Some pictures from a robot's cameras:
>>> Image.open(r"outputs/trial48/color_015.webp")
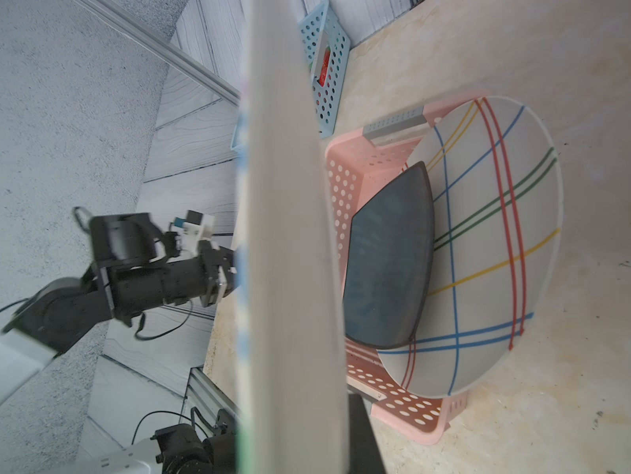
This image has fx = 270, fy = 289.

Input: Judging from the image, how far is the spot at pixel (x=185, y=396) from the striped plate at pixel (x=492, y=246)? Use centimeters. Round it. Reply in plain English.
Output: approx 77 centimetres
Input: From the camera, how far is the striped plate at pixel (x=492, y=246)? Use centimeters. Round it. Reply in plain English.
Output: 19 centimetres from the camera.
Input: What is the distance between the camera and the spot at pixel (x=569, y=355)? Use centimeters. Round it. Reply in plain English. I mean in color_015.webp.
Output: Roughly 21 centimetres from the viewpoint.
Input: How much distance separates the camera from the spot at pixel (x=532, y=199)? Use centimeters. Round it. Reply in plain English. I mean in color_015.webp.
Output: About 16 centimetres.
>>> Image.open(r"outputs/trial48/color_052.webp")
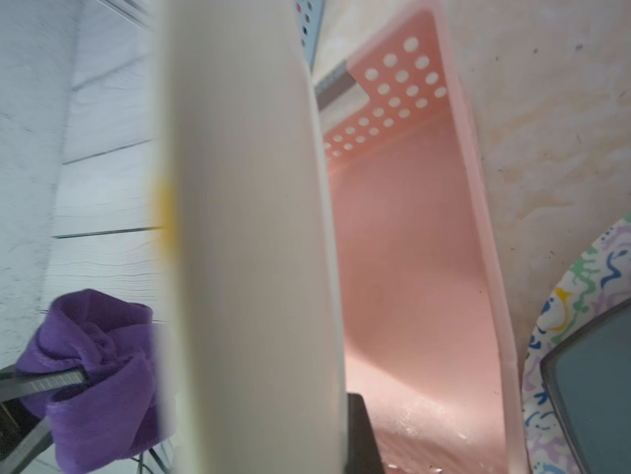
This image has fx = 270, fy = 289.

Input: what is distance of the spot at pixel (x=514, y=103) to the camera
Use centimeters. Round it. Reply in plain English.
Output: Depth: 15 centimetres.
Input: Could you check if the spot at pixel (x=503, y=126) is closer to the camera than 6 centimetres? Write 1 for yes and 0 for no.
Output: 0
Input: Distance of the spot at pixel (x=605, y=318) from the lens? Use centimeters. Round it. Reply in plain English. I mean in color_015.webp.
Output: That's 20 centimetres.
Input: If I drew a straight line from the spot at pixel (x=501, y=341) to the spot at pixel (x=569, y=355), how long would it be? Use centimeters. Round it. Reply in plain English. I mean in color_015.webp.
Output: The distance is about 11 centimetres.
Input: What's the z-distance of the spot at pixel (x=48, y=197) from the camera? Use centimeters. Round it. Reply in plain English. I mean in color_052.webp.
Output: Its depth is about 56 centimetres.
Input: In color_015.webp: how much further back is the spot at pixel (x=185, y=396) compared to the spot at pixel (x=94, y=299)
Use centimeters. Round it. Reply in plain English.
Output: It's 36 centimetres farther away.
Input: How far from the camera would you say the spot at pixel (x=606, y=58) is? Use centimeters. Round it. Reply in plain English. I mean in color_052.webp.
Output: It's 13 centimetres away.
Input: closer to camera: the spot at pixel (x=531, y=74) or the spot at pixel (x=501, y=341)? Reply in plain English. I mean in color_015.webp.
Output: That's the spot at pixel (x=501, y=341).
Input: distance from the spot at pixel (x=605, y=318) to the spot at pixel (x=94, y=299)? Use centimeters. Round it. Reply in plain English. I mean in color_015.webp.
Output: Around 50 centimetres, point to point.
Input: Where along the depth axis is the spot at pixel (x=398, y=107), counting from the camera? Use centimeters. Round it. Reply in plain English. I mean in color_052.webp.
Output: It's roughly 17 centimetres from the lens.
